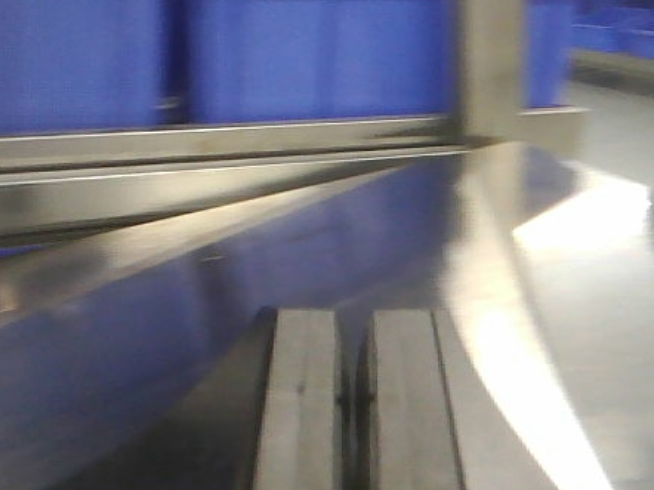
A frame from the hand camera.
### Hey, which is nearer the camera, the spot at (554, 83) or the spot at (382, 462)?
the spot at (382, 462)

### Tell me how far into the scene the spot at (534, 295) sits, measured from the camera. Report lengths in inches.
18.1 inches

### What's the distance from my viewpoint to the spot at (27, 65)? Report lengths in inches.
25.1 inches

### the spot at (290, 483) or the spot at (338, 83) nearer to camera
the spot at (290, 483)

